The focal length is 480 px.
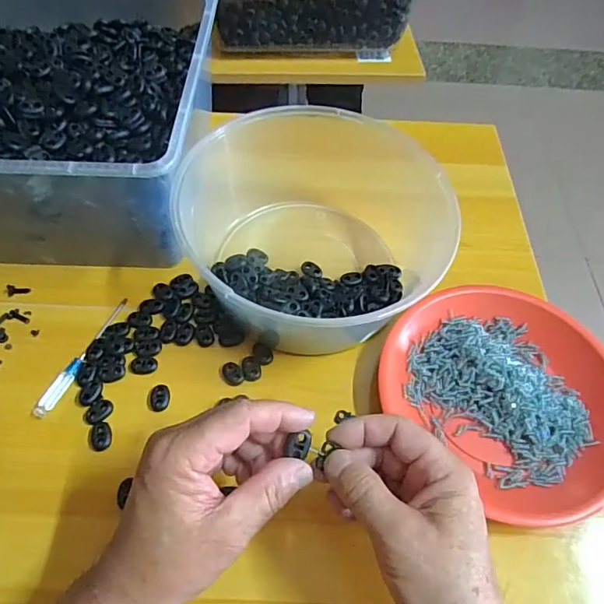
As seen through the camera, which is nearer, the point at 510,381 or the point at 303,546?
the point at 303,546

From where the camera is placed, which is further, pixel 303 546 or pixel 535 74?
pixel 535 74

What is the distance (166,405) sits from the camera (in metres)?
0.385

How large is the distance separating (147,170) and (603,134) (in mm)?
1532

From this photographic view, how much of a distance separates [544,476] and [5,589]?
38.6 cm

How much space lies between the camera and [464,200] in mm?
552

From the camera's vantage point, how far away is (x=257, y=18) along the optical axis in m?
0.623

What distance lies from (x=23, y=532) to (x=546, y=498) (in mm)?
371

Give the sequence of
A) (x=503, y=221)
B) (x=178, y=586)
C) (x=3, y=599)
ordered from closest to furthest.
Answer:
(x=178, y=586) → (x=3, y=599) → (x=503, y=221)

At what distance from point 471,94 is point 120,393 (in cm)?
153.2

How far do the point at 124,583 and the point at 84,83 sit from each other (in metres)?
0.406

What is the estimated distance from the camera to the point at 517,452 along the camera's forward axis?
36.9 cm

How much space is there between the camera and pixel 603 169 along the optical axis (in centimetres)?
140.8

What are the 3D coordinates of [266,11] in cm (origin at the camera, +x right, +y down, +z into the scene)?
(-4.6, -37.6, 61.7)

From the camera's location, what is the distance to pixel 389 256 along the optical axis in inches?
18.80

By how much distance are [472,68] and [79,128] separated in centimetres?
158.0

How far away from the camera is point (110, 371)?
0.398 meters

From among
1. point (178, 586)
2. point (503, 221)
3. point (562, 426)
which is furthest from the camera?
point (503, 221)

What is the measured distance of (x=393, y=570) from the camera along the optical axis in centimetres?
23.7

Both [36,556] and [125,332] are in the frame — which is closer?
[36,556]

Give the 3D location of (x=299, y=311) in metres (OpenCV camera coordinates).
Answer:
(-0.002, 0.008, 0.383)

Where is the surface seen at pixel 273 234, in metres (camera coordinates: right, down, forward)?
(-0.029, -0.068, 0.482)

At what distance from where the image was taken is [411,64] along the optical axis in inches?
26.95
